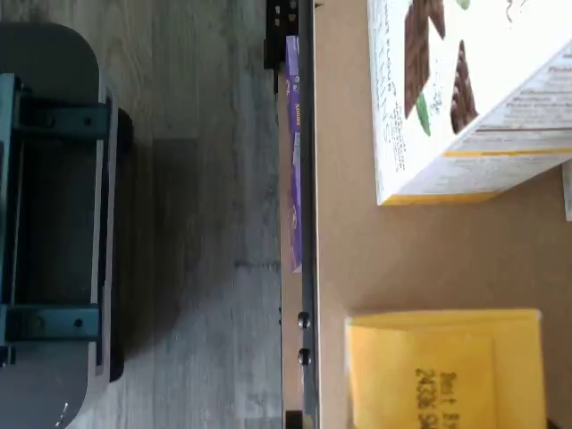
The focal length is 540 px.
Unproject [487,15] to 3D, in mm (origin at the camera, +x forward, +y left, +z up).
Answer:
(127, -45, 49)

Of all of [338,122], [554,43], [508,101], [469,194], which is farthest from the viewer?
[338,122]

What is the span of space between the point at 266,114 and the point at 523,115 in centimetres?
91.7

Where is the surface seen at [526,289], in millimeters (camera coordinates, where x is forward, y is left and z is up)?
(262, -113, -31)

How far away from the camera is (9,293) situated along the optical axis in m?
0.592

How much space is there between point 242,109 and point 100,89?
382 millimetres

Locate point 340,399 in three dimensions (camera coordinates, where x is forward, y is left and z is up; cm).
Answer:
(25.2, -2.2, -8.1)

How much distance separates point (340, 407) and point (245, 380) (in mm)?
736

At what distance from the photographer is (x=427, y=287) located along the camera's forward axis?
261 millimetres

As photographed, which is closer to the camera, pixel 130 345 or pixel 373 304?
pixel 373 304

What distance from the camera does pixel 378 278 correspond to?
10.25 inches

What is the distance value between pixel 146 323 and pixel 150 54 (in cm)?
50.5

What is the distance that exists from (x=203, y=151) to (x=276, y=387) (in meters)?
0.451

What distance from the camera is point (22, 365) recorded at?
621mm

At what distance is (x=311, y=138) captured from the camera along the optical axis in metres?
0.284

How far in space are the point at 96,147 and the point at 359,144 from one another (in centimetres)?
48.8

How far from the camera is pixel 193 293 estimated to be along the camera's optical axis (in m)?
0.973

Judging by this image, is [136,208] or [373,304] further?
[136,208]

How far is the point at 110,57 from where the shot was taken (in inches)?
40.67

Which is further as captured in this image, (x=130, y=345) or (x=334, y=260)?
(x=130, y=345)

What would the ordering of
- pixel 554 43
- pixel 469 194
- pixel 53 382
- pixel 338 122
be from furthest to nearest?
1. pixel 53 382
2. pixel 338 122
3. pixel 469 194
4. pixel 554 43

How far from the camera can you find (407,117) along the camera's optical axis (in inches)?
7.90

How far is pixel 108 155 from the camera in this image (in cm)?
69.3
